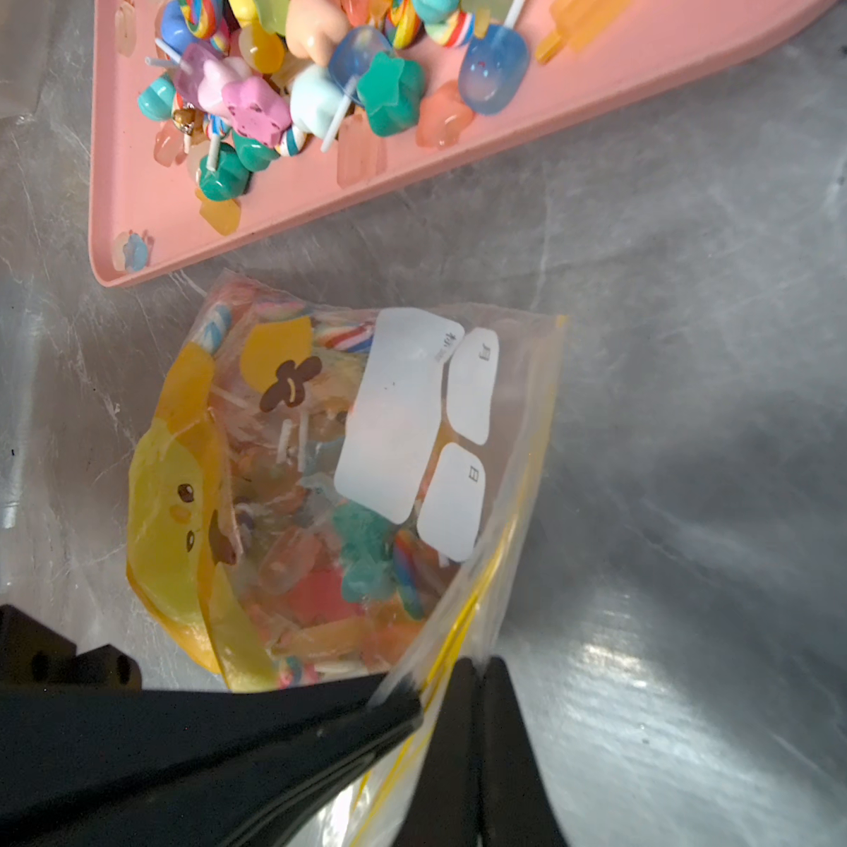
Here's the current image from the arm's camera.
In this image, the ziploc bag at (337, 469) sits on the gripper's left.
The gripper is lined up with the tray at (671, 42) once it moves 0.05 m right and 0.11 m up.
Measured along the approach axis, the fingertips are short of the tray by 0.09 m.
To be level with the ziploc bag at (337, 469), the gripper must still advance 0.07 m.
